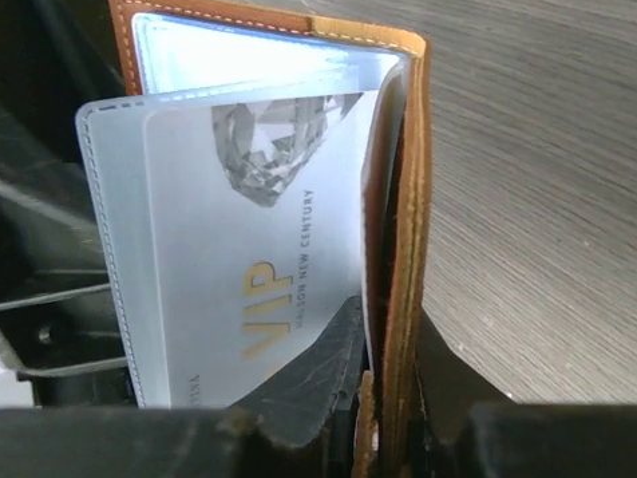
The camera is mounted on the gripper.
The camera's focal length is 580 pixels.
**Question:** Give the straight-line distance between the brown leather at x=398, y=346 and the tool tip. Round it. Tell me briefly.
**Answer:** The brown leather at x=398, y=346 lies roughly 5 cm from the fingertips.

